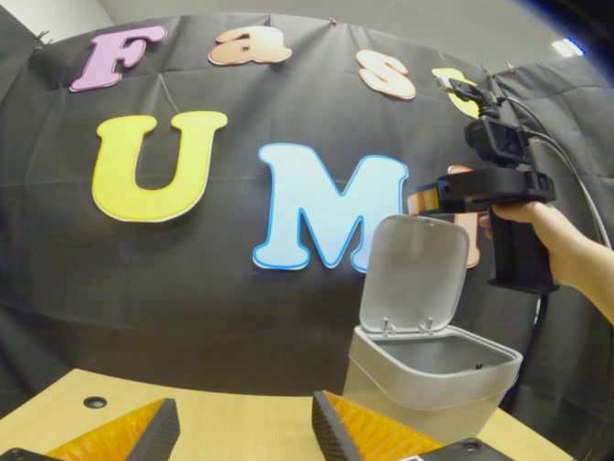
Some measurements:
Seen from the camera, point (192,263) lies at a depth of 64 cm.
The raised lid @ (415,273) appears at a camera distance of 50 cm.
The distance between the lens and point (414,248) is 50 cm.
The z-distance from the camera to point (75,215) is 58 cm.
